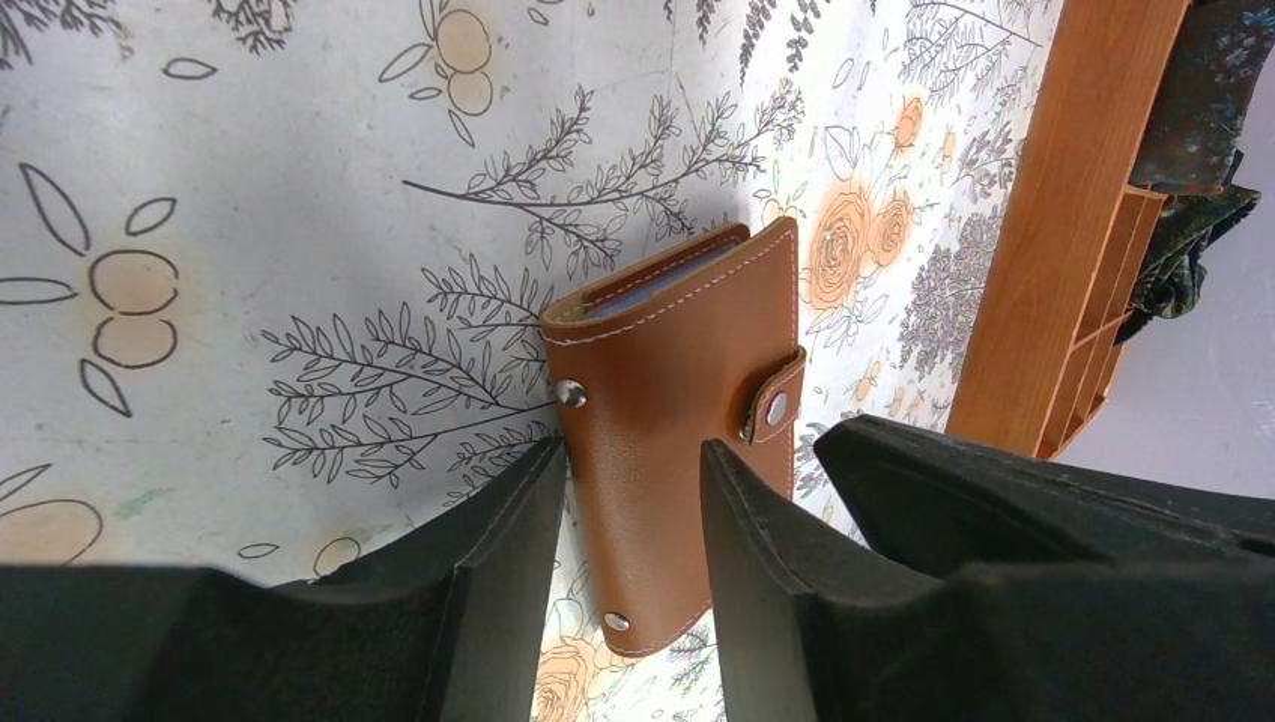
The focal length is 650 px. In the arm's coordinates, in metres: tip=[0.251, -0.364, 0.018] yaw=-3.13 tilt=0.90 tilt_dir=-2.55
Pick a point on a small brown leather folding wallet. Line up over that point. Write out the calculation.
Small brown leather folding wallet: at (675, 352)
Going straight down, the gripper lands at: (631, 449)
Error right in the image ≈ 0.009 m
Error up in the image ≈ 0.023 m
Image right, in the arm's axes = (cos(yaw), sin(yaw)) = (cos(-3.13), sin(-3.13)) = (-1.000, -0.012)
Image up, in the arm's axes = (-sin(yaw), cos(yaw)) = (0.012, -1.000)
Move = error right · image right + error up · image up = 0.009 · (-1.000, -0.012) + 0.023 · (0.012, -1.000) = (-0.009, -0.023) m
Goal = tip + move = (0.251, -0.364) + (-0.009, -0.023) = (0.242, -0.387) m
Distance to move = √((-0.009)² + (-0.023)²) = 0.025 m
Lined up before the move (within 0.02 m)? 0.025 ≥ 0.02, so no
